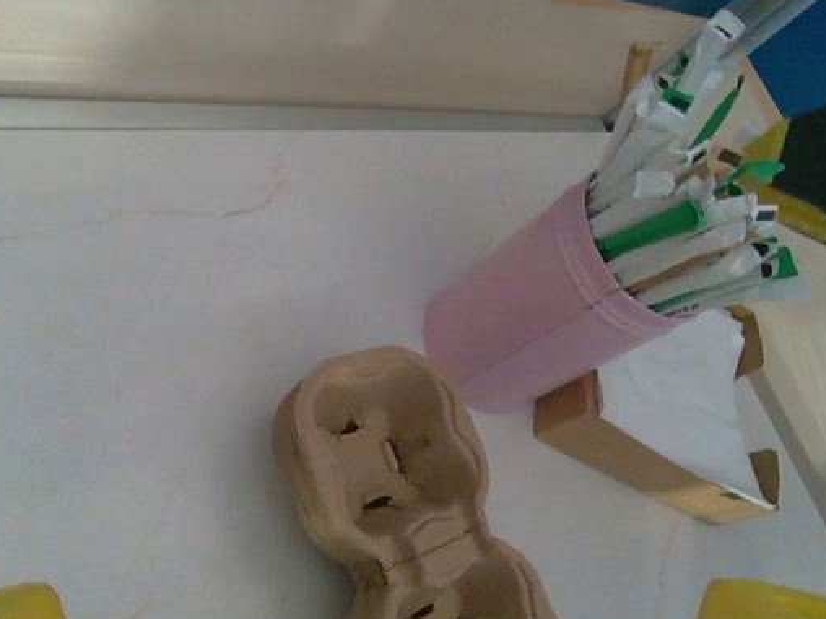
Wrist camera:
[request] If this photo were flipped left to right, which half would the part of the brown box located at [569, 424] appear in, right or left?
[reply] left
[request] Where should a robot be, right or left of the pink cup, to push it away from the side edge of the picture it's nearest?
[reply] right
